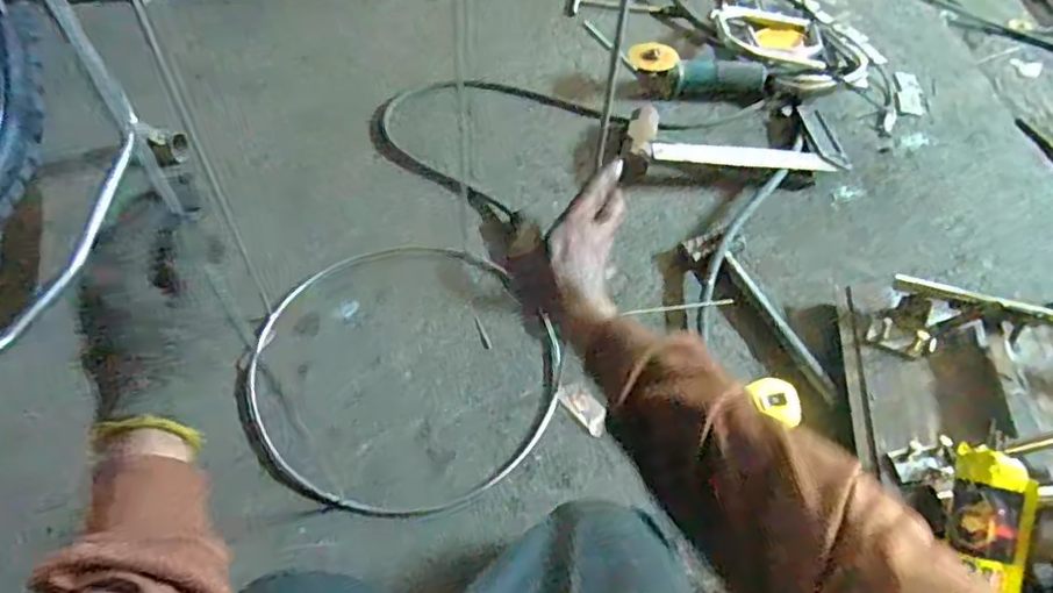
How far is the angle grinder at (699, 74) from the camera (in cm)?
129.8
